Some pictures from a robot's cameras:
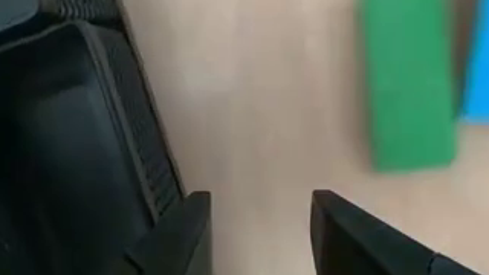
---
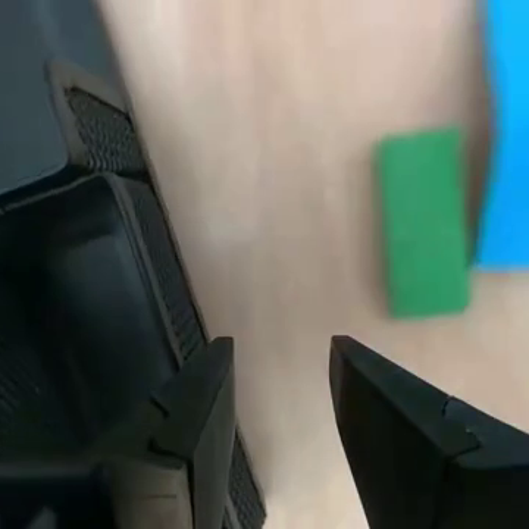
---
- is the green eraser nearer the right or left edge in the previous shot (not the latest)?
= right
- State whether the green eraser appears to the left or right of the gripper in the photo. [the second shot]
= right
